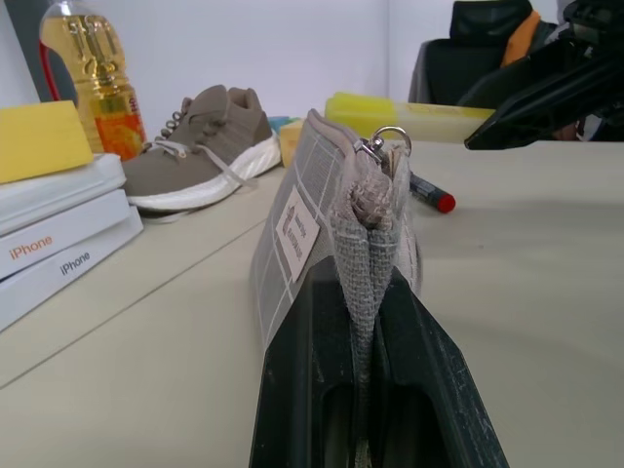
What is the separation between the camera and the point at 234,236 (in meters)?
0.351

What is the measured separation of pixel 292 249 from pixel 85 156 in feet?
0.771

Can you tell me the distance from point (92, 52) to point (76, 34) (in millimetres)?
24

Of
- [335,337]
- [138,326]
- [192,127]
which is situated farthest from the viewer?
[192,127]

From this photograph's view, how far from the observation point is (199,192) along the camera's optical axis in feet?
1.349

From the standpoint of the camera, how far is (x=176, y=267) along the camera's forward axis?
30.8 cm

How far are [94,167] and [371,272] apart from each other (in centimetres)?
31.9

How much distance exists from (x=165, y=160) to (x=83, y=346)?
0.776 feet

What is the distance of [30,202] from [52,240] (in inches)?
1.25

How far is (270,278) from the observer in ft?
0.585

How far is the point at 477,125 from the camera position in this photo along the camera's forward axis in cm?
19.8

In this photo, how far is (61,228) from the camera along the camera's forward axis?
292 mm

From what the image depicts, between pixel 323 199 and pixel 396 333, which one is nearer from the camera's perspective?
pixel 396 333

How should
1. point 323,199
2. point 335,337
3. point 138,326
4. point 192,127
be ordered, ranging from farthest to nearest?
point 192,127, point 138,326, point 323,199, point 335,337

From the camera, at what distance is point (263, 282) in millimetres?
191

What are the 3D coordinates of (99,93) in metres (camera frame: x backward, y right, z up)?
(-0.492, -0.273, 0.187)

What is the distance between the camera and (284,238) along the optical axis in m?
0.170

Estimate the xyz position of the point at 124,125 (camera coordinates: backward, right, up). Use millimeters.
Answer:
(-518, -254, 153)

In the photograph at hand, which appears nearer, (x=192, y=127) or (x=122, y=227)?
(x=122, y=227)

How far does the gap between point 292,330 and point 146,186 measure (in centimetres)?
36.6

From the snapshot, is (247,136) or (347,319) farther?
(247,136)

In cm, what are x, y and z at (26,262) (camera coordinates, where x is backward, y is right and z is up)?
(-27.1, -20.2, -1.8)

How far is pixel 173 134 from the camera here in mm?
454
